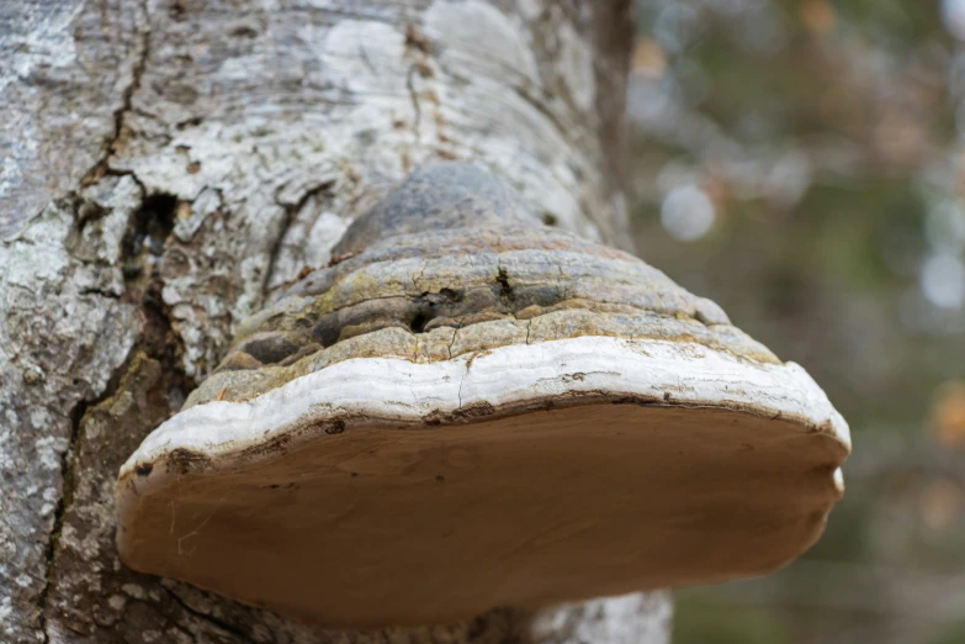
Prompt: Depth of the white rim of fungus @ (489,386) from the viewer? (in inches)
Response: The z-distance from the camera to the white rim of fungus @ (489,386) is 16.4 in.

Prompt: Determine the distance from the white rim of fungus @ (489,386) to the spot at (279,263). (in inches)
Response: A string stretched from the white rim of fungus @ (489,386) to the spot at (279,263) would measure 7.5 in.

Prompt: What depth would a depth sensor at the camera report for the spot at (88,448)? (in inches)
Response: Seen from the camera, the spot at (88,448) lies at a depth of 20.7 in.

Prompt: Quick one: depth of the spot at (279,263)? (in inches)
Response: The camera's distance to the spot at (279,263) comes out to 23.1 in.

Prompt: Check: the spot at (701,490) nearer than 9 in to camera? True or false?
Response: False

